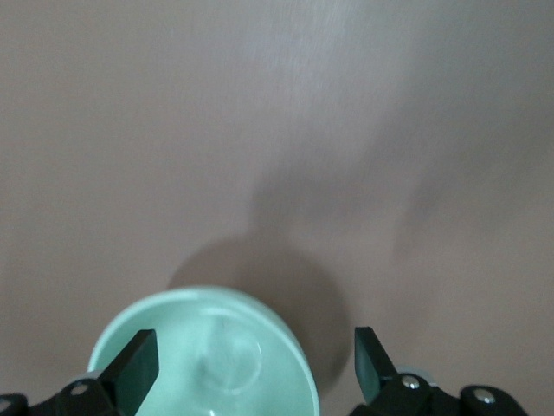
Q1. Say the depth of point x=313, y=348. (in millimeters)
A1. Its depth is about 231 millimeters.

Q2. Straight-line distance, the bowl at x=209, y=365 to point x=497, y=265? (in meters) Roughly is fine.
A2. Looks like 0.20 meters.

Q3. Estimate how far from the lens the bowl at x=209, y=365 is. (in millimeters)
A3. Somewhere near 229 millimeters.

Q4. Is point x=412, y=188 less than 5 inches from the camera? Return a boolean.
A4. False

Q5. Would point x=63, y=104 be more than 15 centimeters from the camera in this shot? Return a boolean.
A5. True

